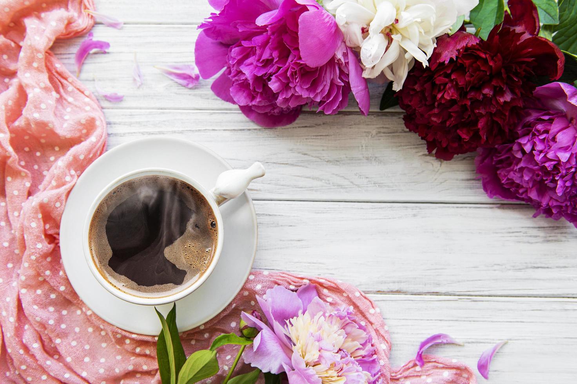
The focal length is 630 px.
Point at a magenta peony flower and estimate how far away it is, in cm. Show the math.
Position in the image: (310, 339)
Endpoints: (242, 313), (380, 367)
Span in pixels = √((380 − 242)² + (367 − 313)²) = 148 px
Physical span ≈ 11.0 cm
Depth = focal length × physical span / span in pixels = 630 × 11.0 / 148 = 46.8 cm
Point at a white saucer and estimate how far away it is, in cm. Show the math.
Position in the image: (228, 260)
Endpoints: (98, 158), (221, 310)
Span in pixels = √((221 − 98)² + (310 − 158)²) = 196 px
Physical span ≈ 14.8 cm
Depth = focal length × physical span / span in pixels = 630 × 14.8 / 196 = 47.6 cm
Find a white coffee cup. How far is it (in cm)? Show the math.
Position in the image: (214, 199)
Endpoints: (98, 280), (259, 162)
Span in pixels = √((259 − 98)² + (280 − 162)²) = 200 px
Physical span ≈ 14.0 cm
Depth = focal length × physical span / span in pixels = 630 × 14.0 / 200 = 44.1 cm
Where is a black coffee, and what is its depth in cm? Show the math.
Position in the image: (153, 235)
Endpoints: (90, 251), (215, 219)
Span in pixels = √((215 − 90)² + (251 − 219)²) = 129 px
Physical span ≈ 9.5 cm
Depth = focal length × physical span / span in pixels = 630 × 9.5 / 129 = 46.4 cm
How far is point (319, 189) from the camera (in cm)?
52.1
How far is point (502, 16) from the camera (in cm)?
46.0
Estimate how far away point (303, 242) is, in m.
0.518
